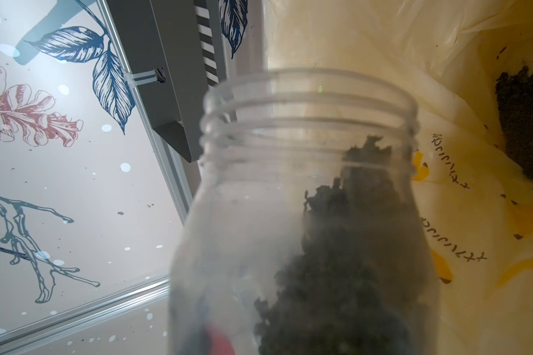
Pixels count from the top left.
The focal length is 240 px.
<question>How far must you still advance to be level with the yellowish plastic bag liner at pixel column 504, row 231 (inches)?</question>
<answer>4.6in.</answer>
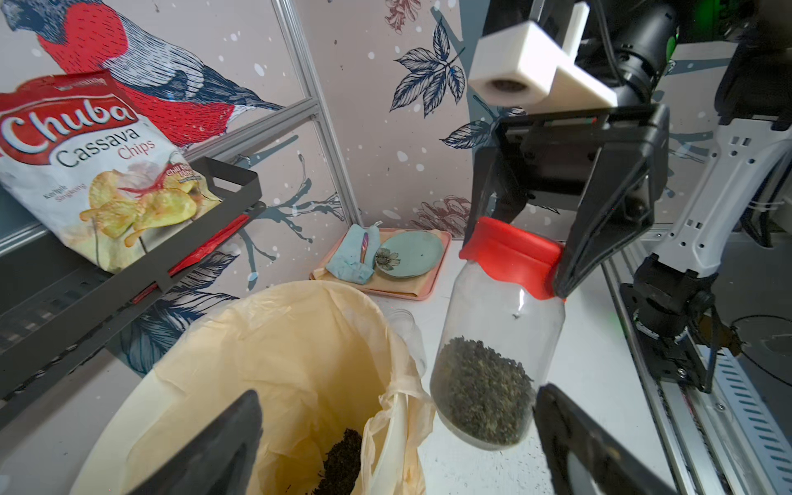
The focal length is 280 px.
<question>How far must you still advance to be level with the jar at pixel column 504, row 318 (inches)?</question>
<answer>2.6in.</answer>
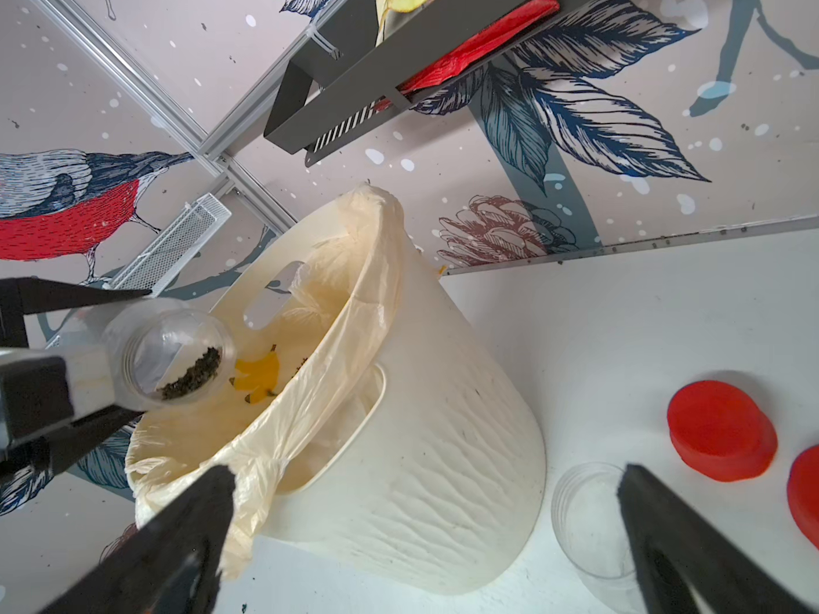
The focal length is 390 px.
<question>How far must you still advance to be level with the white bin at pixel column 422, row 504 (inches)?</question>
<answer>4.6in.</answer>
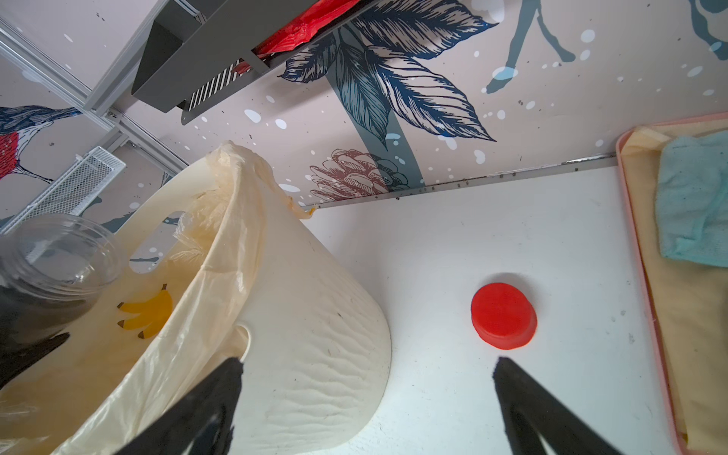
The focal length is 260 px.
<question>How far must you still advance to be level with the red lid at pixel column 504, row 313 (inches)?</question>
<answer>6.5in.</answer>
